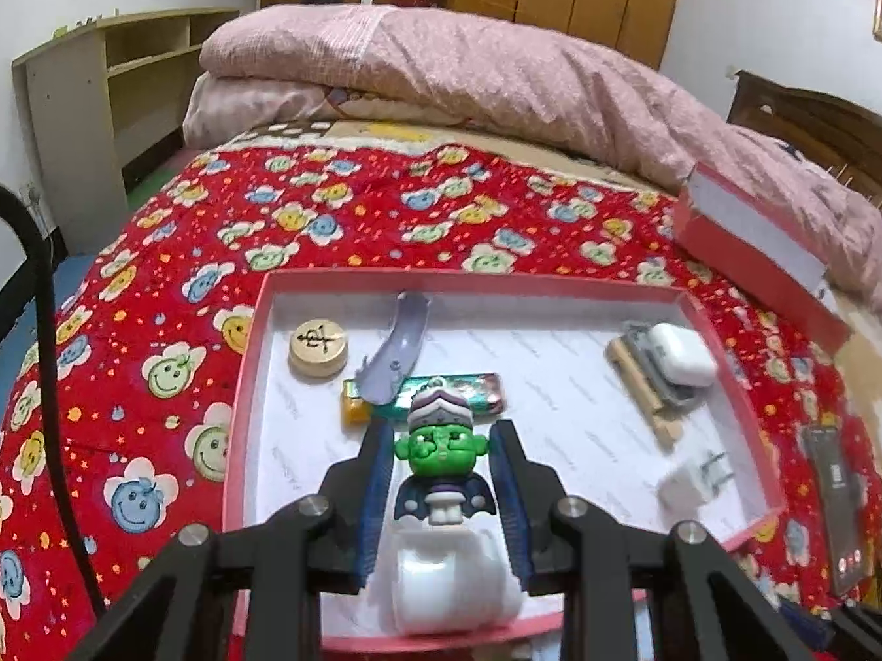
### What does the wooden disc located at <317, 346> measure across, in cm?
3.0 cm

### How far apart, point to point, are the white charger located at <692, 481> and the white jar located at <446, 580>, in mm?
134 mm

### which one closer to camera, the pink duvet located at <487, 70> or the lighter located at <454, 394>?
the lighter

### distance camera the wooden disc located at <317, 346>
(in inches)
7.6 in

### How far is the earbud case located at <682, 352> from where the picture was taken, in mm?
208 mm

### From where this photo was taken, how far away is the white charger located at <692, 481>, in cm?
16.0 cm

